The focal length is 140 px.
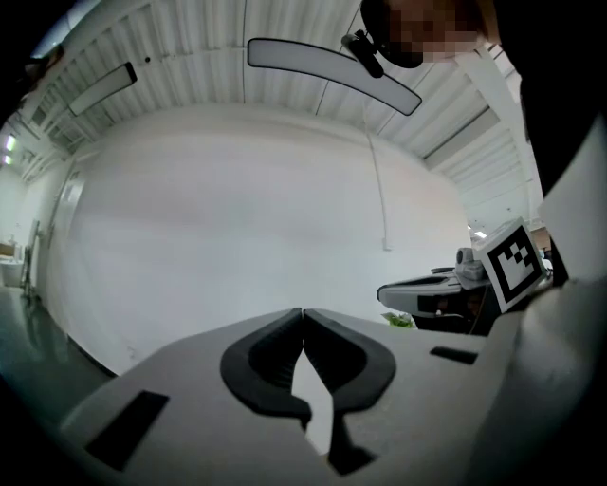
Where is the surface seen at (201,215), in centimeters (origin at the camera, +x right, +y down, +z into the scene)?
(-60.7, -15.8, 75.4)

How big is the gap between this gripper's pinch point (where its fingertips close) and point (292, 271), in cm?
69.9

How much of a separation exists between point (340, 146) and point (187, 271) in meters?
1.488

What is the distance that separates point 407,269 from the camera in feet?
3.195

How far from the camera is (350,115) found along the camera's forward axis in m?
1.164

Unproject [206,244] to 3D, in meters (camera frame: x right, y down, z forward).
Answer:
(-0.546, 0.013, 0.727)

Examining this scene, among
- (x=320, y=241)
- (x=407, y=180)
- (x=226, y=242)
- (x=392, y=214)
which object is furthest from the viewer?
(x=407, y=180)

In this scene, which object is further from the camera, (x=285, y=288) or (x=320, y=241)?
(x=320, y=241)

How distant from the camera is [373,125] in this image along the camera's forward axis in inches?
48.51

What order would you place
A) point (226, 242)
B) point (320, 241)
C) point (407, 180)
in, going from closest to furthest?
1. point (226, 242)
2. point (320, 241)
3. point (407, 180)

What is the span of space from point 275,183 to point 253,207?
22.3cm

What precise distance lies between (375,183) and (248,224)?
106.0 cm

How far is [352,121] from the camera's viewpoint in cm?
123.7

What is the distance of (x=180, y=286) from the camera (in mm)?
645

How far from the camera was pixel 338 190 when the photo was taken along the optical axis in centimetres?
99.2

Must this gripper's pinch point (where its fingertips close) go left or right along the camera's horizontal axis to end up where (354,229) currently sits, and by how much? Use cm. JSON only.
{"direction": "right", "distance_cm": 34.8}

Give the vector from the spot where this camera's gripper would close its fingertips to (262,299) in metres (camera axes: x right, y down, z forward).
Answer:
(-0.224, 0.258, 0.619)

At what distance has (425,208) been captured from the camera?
3.981 ft

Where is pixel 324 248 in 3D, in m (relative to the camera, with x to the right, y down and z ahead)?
(0.139, 0.038, 0.867)

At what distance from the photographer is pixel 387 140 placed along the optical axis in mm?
1360

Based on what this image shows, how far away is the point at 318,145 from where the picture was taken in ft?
3.493

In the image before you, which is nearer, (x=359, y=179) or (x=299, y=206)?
(x=299, y=206)

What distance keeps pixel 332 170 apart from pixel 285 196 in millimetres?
446

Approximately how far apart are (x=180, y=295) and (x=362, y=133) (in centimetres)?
209.5

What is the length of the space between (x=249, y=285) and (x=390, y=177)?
1.474 meters

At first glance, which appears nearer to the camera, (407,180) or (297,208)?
(297,208)

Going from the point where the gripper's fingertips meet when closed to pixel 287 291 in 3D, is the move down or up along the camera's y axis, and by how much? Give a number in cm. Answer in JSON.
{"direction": "down", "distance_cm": 22.3}
